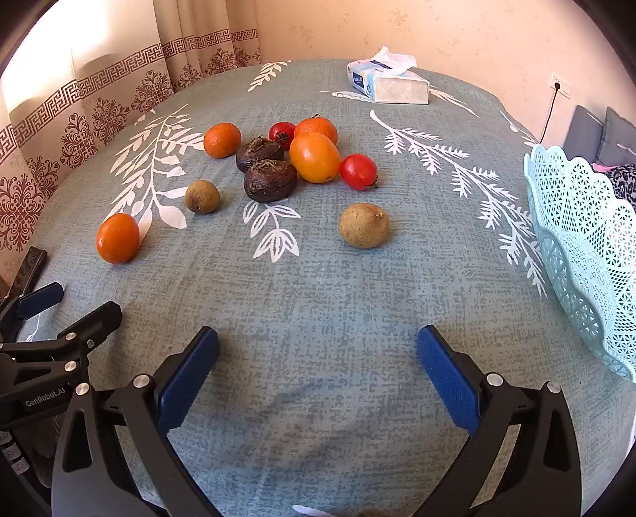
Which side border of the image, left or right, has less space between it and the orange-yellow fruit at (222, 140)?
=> left
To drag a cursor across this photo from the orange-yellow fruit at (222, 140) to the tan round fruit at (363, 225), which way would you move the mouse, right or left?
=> right
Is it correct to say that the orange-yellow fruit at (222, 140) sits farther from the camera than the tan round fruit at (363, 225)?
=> yes
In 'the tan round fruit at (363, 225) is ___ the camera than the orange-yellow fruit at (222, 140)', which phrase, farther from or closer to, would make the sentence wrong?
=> farther from
